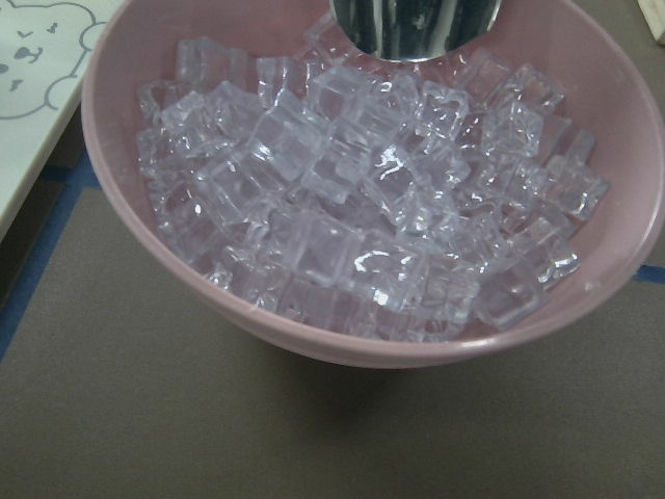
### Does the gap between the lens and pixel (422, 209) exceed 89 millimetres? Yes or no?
Yes

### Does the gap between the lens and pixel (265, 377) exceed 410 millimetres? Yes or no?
No

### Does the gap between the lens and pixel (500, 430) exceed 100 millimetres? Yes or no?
Yes

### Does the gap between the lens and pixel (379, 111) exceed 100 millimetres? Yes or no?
Yes

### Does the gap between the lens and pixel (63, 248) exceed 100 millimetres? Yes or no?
Yes

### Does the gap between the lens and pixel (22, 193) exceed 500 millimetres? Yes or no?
No

